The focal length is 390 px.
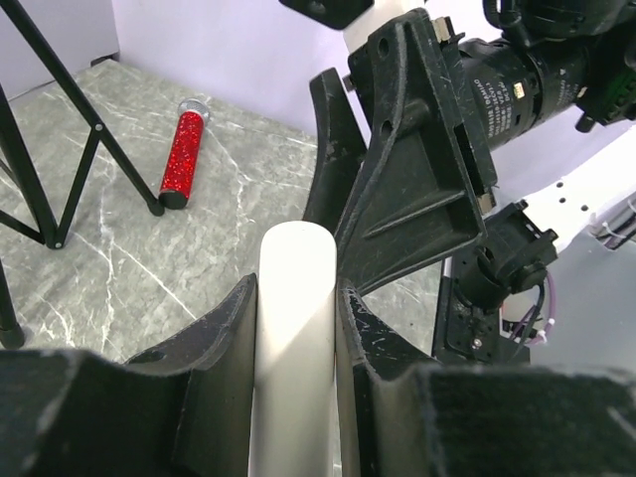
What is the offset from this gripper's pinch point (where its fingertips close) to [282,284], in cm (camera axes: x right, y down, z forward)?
(-0.6, -0.3, -1.5)

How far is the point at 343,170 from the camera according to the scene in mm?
212

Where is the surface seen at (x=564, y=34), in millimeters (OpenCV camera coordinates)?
(118, -99, 183)

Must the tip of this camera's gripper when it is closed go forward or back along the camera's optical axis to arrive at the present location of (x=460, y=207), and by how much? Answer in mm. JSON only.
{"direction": "forward", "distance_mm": 26}

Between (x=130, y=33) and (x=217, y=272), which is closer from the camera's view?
(x=217, y=272)

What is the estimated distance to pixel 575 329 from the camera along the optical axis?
1.798 feet

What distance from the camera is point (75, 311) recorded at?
1.347 ft

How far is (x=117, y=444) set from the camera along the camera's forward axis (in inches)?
1.73

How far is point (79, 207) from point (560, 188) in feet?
1.91

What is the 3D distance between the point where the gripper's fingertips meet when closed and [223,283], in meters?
0.34

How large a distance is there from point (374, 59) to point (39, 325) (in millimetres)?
416

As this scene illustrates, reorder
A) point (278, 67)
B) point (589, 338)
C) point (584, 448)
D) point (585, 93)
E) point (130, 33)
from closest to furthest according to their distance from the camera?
point (584, 448) → point (585, 93) → point (589, 338) → point (278, 67) → point (130, 33)

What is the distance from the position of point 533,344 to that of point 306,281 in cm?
49.1

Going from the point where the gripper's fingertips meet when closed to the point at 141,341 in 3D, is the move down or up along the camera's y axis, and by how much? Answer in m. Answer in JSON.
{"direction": "down", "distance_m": 0.088}

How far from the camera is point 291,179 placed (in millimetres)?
631

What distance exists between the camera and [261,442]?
126 mm

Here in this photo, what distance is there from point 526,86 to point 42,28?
75.6 cm

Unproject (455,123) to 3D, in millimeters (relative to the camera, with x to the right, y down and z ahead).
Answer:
(58, -49, 163)

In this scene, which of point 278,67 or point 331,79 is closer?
point 331,79

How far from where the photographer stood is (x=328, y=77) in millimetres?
207

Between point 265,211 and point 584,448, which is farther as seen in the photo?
point 265,211

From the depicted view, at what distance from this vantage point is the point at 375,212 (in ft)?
0.56

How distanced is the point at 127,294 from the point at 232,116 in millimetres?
404

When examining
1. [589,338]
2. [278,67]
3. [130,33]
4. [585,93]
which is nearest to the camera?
[585,93]

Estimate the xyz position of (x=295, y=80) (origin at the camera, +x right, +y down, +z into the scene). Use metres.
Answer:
(-0.038, -0.293, 0.711)

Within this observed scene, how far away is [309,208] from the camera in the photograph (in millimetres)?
209

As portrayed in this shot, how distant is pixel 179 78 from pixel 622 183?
0.76 m
